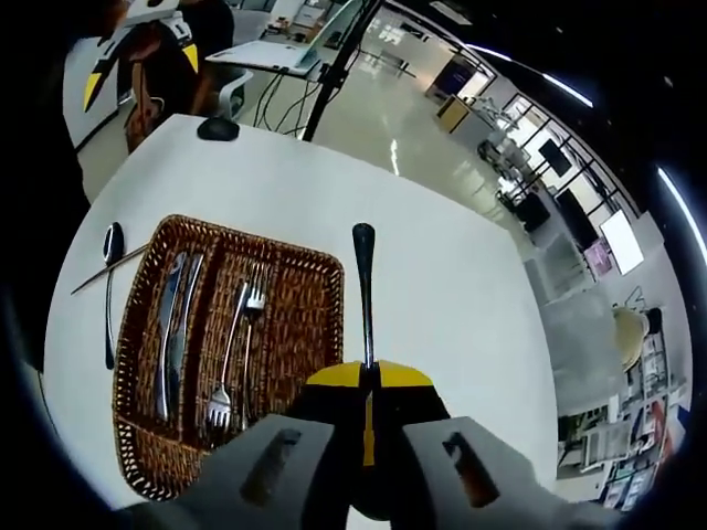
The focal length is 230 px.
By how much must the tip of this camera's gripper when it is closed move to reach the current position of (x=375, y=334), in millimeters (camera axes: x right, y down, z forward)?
(1, 55, 197)

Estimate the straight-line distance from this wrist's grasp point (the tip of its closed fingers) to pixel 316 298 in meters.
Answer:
0.194

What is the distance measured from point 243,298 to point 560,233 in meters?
1.784

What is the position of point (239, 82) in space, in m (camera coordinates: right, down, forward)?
(-0.530, -0.732, 0.655)

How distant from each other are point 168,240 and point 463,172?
12.685 ft

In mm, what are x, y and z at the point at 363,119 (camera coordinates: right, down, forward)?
(-33, -1874, 2778)

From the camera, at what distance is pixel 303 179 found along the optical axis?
422 millimetres

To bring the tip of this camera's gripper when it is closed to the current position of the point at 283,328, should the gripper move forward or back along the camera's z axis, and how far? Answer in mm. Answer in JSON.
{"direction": "forward", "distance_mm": 137}

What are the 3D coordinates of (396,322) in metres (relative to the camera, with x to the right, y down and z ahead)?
(0.046, 0.101, 0.351)

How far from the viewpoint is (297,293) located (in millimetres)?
298

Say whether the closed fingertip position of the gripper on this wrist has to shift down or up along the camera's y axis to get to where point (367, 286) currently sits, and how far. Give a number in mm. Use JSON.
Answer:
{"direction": "up", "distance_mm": 40}

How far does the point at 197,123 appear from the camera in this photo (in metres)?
0.369

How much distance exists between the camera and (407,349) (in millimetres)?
335

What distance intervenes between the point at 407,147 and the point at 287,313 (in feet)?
10.054

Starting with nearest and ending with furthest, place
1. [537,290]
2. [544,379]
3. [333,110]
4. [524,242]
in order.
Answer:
[544,379] < [537,290] < [333,110] < [524,242]

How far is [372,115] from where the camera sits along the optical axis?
300.5 centimetres

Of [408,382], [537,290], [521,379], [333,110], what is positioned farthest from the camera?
[333,110]

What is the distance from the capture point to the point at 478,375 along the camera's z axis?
14.51 inches

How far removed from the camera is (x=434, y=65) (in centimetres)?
447.8

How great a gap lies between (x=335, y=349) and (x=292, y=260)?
0.425ft

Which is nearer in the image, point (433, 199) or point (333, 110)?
point (433, 199)

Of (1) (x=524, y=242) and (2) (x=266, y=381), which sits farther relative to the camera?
(1) (x=524, y=242)

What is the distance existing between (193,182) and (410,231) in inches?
17.06

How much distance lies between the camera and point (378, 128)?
279.7 cm

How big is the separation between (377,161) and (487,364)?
228.0 centimetres

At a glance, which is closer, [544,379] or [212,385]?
[212,385]

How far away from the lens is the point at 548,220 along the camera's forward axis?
3138mm
